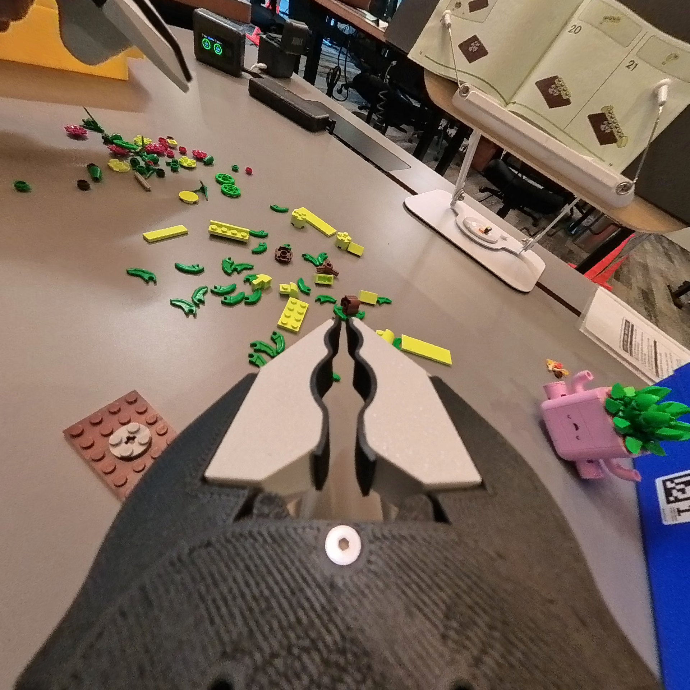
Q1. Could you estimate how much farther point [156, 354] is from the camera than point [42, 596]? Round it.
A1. approximately 7cm

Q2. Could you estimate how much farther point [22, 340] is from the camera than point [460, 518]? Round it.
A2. approximately 9cm

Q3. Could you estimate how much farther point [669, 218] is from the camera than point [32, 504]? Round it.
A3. approximately 16cm

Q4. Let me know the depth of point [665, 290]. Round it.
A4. approximately 318cm

